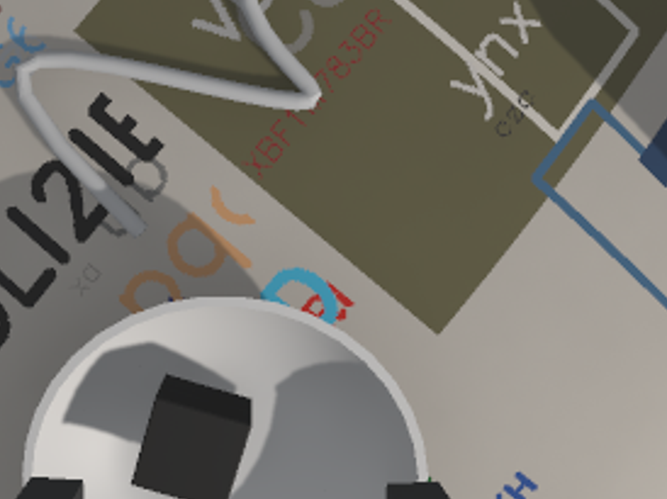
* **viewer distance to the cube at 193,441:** 8.6in
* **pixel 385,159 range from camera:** 9.9in
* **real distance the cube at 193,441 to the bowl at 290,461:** 1.8in
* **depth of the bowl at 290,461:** 10.0in
